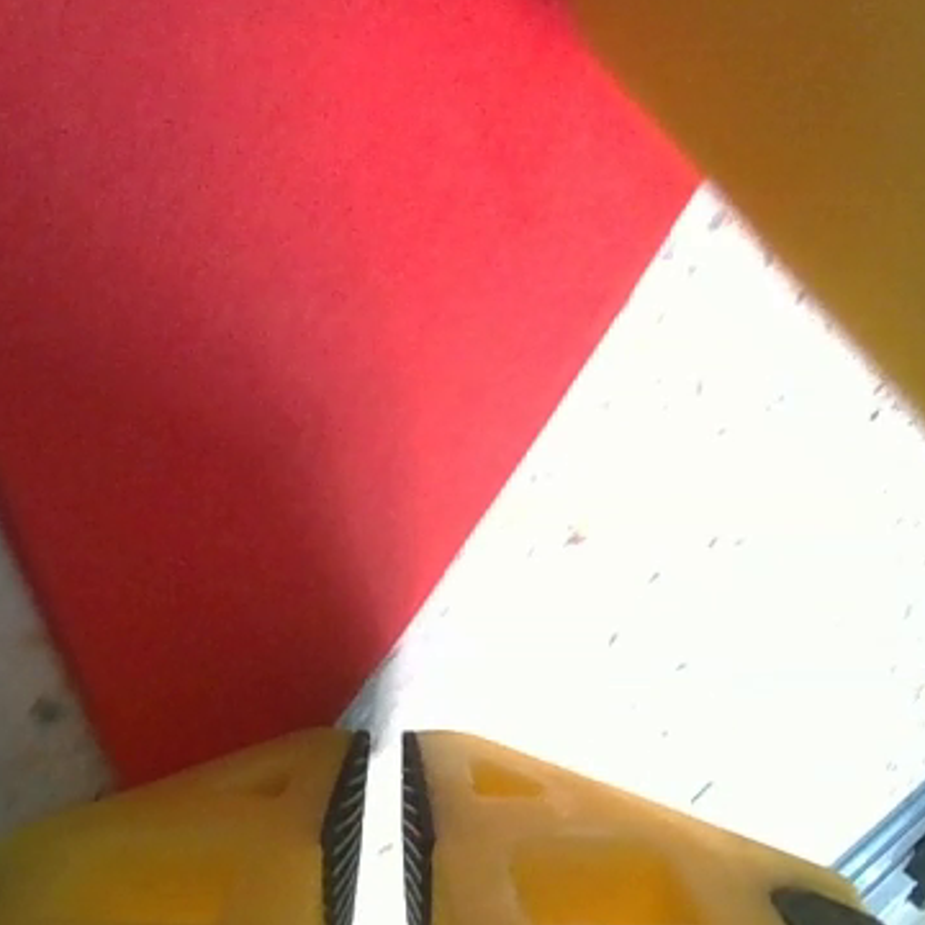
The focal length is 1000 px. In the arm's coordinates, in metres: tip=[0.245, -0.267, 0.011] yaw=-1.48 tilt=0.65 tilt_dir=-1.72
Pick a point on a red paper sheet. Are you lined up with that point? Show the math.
Red paper sheet: at (278, 206)
Going straight down, the gripper lands at: (357, 755)
Gap right in the picture ≈ -0.006 m
Gap up in the picture ≈ 0.057 m
Picture right, in the arm's axes = (cos(yaw), sin(yaw)) = (cos(-1.48), sin(-1.48)) = (0.091, -0.996)
Picture up, in the arm's axes = (-sin(yaw), cos(yaw)) = (0.996, 0.091)
Move = gap right × picture right + gap up × picture up = -0.006 × (0.091, -0.996) + 0.057 × (0.996, 0.091) = (0.056, 0.011) m
Goal = tip + move = (0.245, -0.267) + (0.056, 0.011) = (0.301, -0.256) m
Distance to move = √(0.056² + 0.011²) = 0.057 m
Lined up (within 0.02 m)? 0.057 ≥ 0.02, so no
